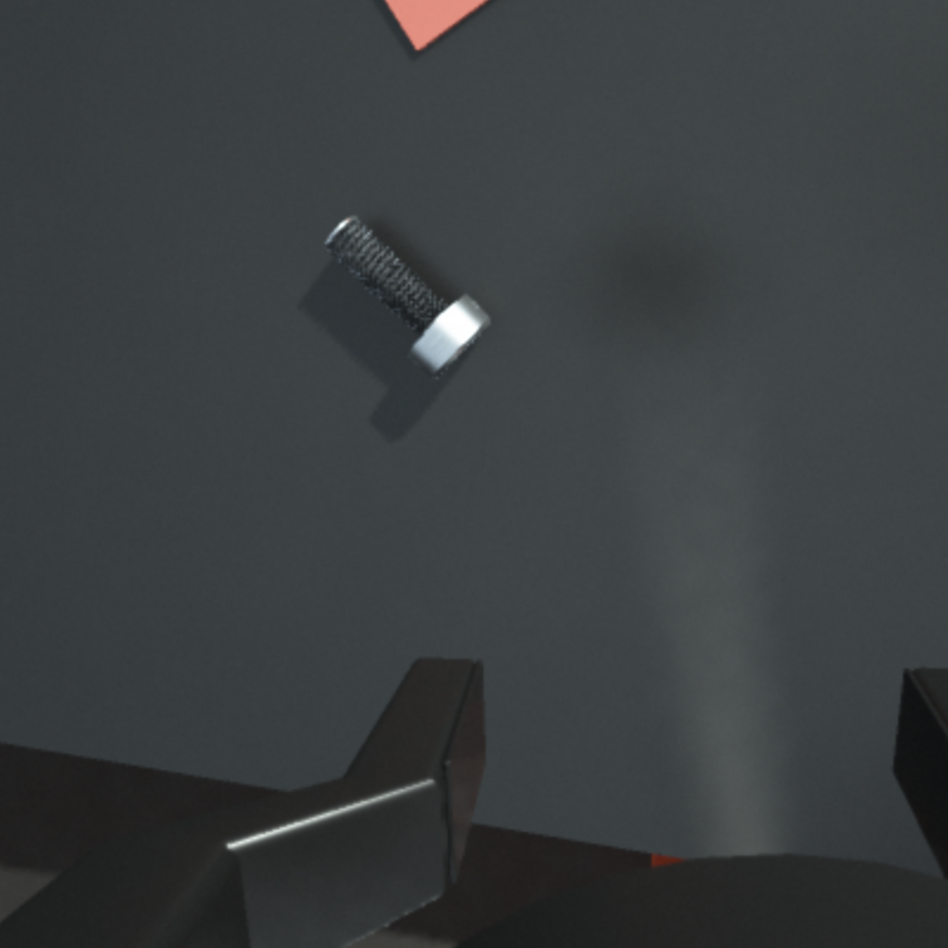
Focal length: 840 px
> Given the gripper's current pointing direction, how far ahead of the fingertips is the bolt at 408,299, in cm? Format: JSON
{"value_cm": 19.3}
> To point my fingers straight at the bolt at 408,299, up or down in my image? Format: JSON
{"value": "up"}
> I need the approach-axis distance from the fingertips to point 15,155. [cm] Format: JSON
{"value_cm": 21.7}
> Give the straight-line distance between point 214,280 and the tool tip. [cm] Format: JSON
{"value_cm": 27.4}
> Tell me the sideways distance I'd have to cover to line up with the bolt at 408,299. [cm] Format: JSON Use signs: + is right.
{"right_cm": -8.3}
> how far left or right do the fingers have to go to be in line with point 15,155
[cm] Format: JSON Positive means right.
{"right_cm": -23.0}
